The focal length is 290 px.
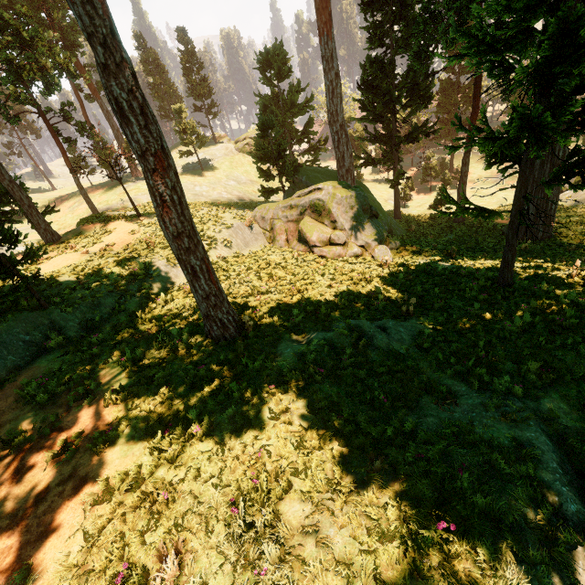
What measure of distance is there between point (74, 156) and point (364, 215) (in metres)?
52.9

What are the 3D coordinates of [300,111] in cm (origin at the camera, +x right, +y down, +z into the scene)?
(84, -1969, 3175)

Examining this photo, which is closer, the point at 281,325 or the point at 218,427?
the point at 218,427

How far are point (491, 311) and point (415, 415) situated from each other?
613 cm

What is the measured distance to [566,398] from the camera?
6.18 metres

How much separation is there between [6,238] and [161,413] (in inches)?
292

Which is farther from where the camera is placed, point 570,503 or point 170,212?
point 170,212

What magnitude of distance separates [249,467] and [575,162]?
39.7 feet

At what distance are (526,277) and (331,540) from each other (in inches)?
504

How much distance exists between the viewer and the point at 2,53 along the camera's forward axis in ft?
70.6

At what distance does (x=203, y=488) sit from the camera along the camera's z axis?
4652 mm

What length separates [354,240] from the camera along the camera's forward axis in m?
16.1

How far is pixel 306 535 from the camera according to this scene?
3.86 m

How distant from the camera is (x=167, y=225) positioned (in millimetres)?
6637

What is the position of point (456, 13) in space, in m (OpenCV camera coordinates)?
(11.08, -18.86, 19.75)

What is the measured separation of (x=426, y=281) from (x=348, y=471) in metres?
9.55

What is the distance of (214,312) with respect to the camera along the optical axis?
8086mm

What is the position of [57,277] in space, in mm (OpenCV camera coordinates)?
(-9424, -604, 11711)

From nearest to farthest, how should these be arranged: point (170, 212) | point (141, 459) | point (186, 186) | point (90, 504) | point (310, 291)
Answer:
point (90, 504)
point (141, 459)
point (170, 212)
point (310, 291)
point (186, 186)

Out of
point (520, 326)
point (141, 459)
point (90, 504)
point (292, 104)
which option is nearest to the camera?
point (90, 504)

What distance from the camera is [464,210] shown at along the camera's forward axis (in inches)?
392

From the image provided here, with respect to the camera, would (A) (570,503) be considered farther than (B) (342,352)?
No

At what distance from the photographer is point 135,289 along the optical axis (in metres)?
11.8
